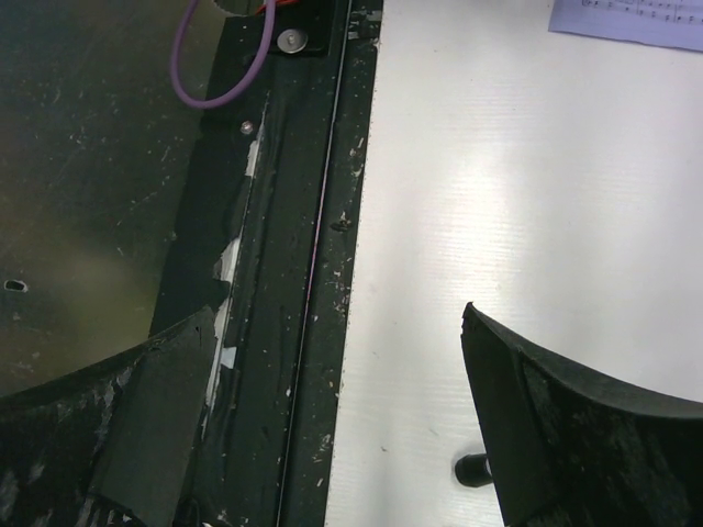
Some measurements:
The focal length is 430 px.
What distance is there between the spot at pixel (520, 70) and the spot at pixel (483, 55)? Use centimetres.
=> 3.6 cm.
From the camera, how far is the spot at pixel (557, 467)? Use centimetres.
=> 8.0 cm.
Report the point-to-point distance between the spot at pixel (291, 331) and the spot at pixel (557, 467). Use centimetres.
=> 27.3 cm.
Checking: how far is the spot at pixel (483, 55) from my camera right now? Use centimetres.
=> 39.5 cm.
